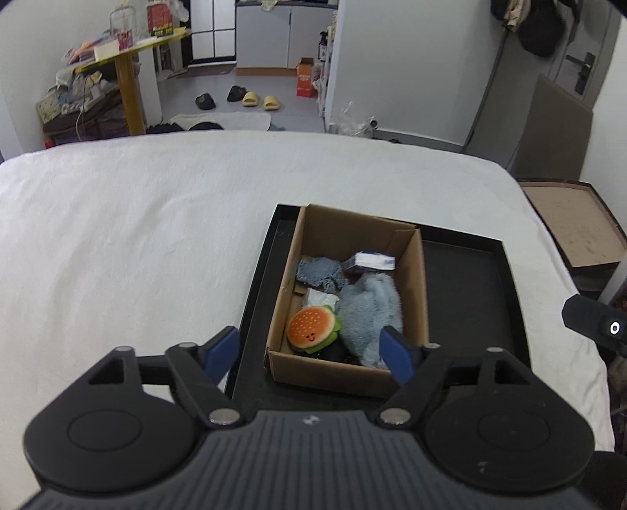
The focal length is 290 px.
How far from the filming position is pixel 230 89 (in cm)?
197.9

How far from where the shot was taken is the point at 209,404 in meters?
0.063

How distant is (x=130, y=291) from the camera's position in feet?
1.240

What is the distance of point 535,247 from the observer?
497mm

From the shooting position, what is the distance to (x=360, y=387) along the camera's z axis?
10.87 inches

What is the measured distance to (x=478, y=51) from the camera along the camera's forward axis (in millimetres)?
1087

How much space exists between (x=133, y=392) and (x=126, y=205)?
557 mm

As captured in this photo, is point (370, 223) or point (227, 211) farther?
point (227, 211)

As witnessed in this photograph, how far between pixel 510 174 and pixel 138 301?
1.024 m

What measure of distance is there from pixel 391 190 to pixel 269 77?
7.436ft

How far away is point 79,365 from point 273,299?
30.2 centimetres

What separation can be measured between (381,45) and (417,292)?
4.824ft

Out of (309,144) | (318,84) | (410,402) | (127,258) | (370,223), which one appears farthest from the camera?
(318,84)

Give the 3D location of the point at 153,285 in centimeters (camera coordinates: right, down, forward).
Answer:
(-23.2, 3.5, 38.8)

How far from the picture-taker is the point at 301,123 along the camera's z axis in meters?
1.658

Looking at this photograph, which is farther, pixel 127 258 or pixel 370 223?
pixel 127 258

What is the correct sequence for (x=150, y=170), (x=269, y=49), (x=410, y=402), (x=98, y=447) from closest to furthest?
(x=98, y=447), (x=410, y=402), (x=150, y=170), (x=269, y=49)

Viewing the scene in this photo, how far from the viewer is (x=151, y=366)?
0.275 ft

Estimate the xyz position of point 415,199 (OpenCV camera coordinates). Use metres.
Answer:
(0.216, -0.126, 0.558)

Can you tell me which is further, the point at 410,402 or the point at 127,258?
the point at 127,258

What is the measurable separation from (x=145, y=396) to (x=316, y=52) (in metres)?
2.738

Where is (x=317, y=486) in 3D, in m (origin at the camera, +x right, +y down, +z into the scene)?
(0.001, 0.039, 0.040)

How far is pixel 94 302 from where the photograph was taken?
357mm
